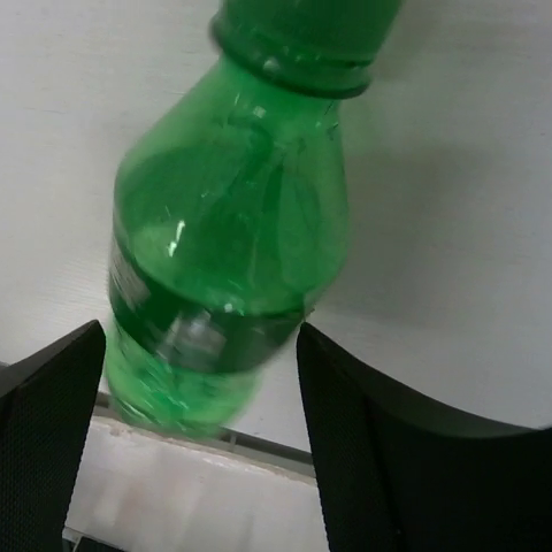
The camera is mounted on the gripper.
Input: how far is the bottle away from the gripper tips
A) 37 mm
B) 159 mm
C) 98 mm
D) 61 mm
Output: D
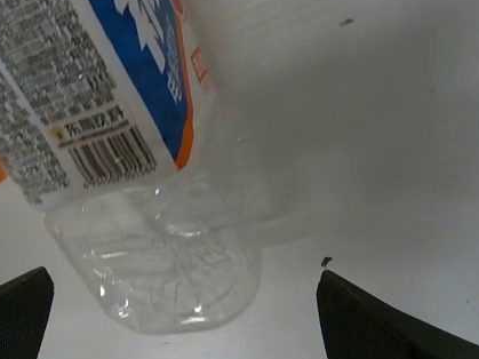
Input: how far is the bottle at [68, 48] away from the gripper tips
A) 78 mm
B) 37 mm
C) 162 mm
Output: A
